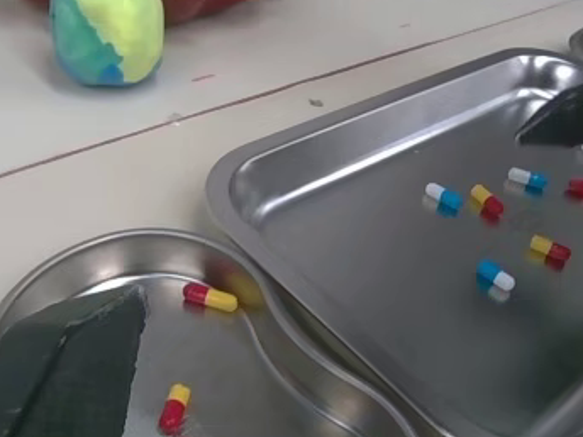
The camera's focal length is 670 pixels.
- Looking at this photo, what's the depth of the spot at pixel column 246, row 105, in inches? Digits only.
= 15.8
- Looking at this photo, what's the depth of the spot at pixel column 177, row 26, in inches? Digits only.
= 18.6
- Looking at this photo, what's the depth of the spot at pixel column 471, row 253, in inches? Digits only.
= 12.7
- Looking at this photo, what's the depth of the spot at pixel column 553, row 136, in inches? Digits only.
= 12.0
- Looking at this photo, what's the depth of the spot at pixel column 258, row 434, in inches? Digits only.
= 9.1
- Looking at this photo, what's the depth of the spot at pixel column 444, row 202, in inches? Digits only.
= 13.7
